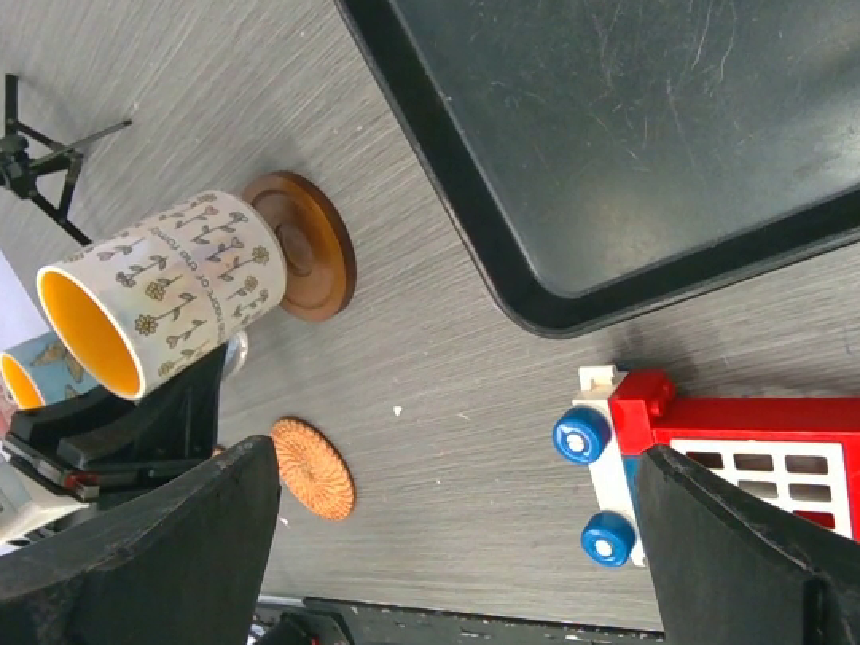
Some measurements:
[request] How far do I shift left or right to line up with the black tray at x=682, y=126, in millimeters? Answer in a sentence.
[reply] That's 97 mm to the right.
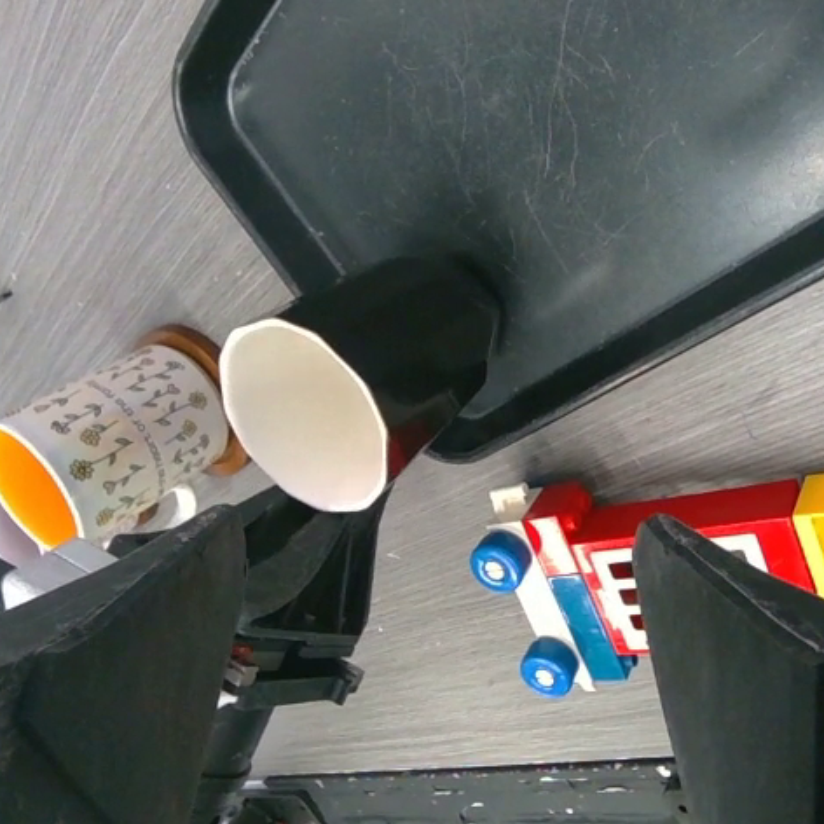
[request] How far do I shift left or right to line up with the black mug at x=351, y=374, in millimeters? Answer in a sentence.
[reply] That's 33 mm to the left.
